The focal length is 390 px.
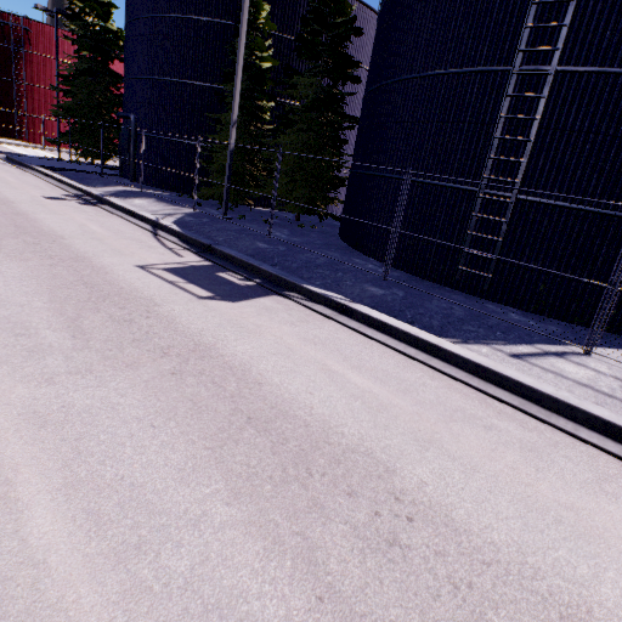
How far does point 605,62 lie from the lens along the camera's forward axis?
27.5 feet

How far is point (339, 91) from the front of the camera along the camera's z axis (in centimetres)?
1781

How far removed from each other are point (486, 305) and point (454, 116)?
5.55 meters

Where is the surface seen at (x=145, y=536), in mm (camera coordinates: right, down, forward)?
(-1198, 1636, 3000)

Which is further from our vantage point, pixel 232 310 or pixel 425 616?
pixel 232 310

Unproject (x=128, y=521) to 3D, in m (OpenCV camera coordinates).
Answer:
(-1.36, 1.57, 3.09)

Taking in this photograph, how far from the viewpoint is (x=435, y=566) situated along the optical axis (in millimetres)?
3074

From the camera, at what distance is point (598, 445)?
4894mm

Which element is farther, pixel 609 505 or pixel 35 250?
pixel 35 250

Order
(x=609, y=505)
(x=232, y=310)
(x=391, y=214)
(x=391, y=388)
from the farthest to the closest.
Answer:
(x=391, y=214)
(x=232, y=310)
(x=391, y=388)
(x=609, y=505)

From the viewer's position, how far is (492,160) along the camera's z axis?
9.96 metres

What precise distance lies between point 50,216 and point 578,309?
15.5 metres

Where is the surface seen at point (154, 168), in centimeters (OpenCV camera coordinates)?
(-933, -865, 2362)

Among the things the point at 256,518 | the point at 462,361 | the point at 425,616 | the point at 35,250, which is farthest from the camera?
the point at 35,250

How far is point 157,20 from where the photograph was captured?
832 inches

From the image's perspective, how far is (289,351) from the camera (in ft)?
20.3

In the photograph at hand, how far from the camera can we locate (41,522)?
2993mm

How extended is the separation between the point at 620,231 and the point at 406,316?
5.82 meters

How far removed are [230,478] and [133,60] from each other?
2749 cm

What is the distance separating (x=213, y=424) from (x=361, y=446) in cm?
161

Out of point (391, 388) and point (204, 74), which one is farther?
point (204, 74)

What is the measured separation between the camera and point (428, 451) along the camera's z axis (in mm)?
4374

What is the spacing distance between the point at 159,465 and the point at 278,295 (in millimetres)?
5370
